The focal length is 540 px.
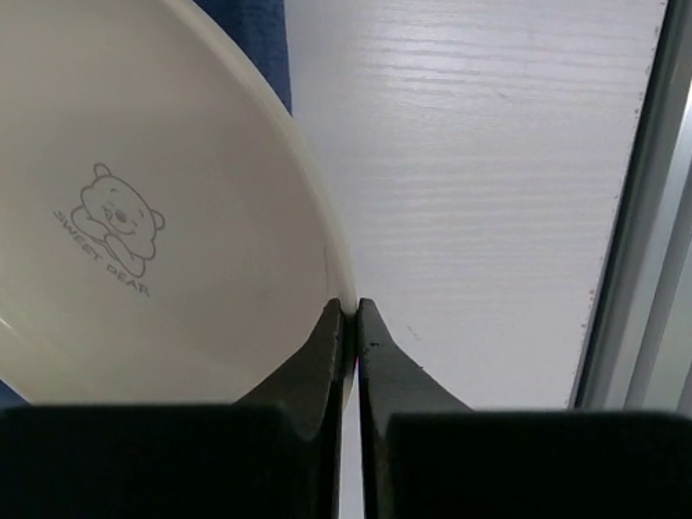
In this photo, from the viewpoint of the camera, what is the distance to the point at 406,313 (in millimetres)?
247

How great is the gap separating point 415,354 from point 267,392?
178 millimetres

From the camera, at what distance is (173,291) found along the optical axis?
0.182m

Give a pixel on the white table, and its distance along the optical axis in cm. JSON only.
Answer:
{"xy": [478, 118], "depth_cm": 21.1}

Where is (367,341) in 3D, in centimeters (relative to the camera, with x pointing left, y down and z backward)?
(-0.4, 1.7, -11.1)

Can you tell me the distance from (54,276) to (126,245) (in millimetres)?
35

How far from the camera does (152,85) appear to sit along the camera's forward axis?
14.9cm

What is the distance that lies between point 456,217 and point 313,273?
92 millimetres

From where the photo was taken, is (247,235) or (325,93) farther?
(325,93)

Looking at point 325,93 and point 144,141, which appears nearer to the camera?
point 144,141

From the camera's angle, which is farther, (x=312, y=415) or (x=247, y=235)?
(x=247, y=235)

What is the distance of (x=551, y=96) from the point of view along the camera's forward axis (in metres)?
0.209

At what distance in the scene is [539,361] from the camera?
0.262 m

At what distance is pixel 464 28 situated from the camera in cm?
19.7

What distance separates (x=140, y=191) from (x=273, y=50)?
0.068 m

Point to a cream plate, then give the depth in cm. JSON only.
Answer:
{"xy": [92, 187], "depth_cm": 17.4}

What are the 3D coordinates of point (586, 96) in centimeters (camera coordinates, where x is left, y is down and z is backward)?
(-9.5, -6.5, -20.9)

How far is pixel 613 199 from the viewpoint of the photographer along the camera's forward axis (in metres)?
0.228

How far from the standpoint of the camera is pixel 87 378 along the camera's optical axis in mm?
201
